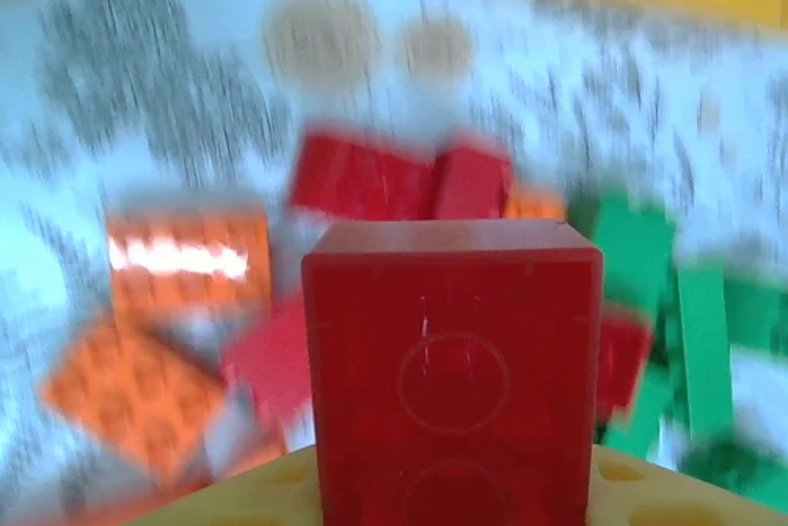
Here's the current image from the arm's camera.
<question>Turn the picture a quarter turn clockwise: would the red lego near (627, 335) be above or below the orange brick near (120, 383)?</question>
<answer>below</answer>
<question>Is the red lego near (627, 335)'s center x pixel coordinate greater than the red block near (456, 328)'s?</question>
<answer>yes</answer>
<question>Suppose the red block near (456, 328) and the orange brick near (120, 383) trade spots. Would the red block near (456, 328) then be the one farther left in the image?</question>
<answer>yes</answer>
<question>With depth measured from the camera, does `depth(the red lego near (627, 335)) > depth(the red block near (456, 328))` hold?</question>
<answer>yes</answer>
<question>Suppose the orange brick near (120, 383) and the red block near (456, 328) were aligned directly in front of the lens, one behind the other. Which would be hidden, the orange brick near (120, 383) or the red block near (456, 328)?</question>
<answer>the orange brick</answer>
